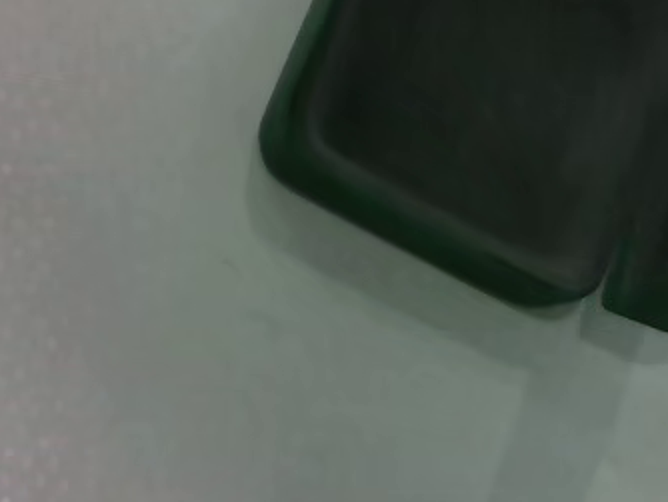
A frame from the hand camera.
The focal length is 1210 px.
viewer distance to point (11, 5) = 18 cm.
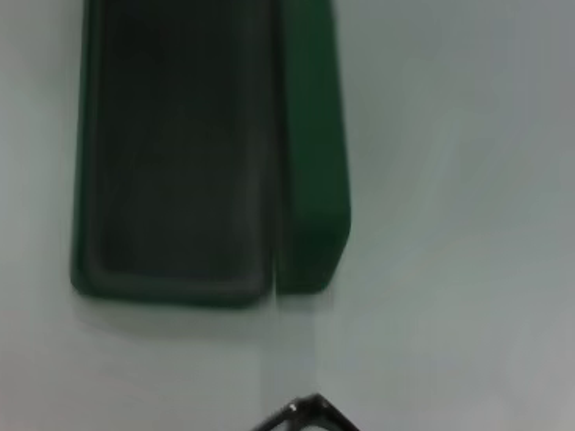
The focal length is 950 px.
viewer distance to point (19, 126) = 30 cm.
